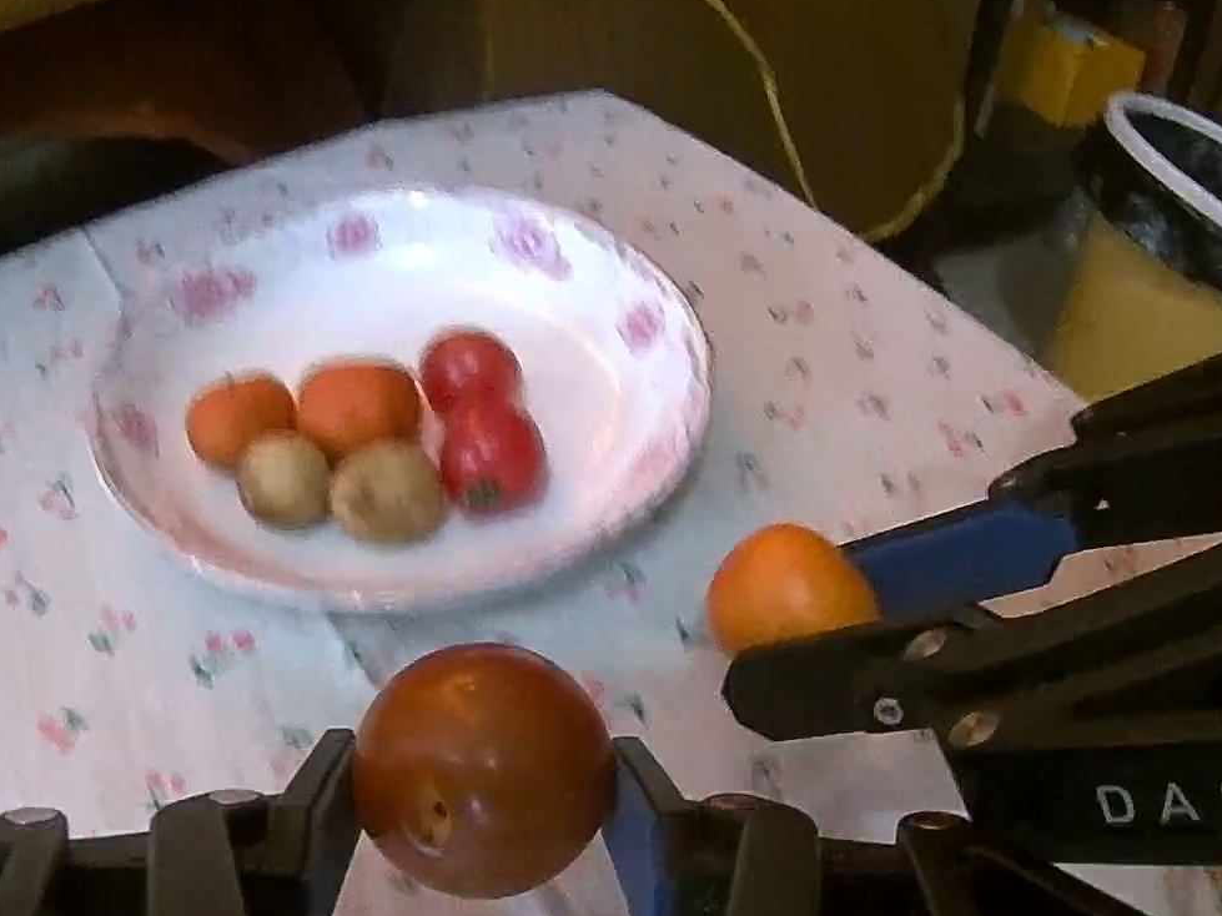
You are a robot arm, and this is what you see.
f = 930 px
If a tool must reach the black liner from the side facing the dark red-brown plum, is that left or right, from the camera's view?
Left.
Adding atmospheric haze in post, where far objects fade toward gray, which of the orange near (788, 590) or the black liner would keep more of its original color?
The orange.
Pushing the black liner from its right side in the image, would it travel toward the middle or the edge of the photo?
The middle.
If the orange near (788, 590) were moved to exactly where the black liner is, would it look smaller in the photo?
Yes.
Counting objects from the left edge of the photo, would the dark red-brown plum be counted before the orange near (788, 590)?
Yes.
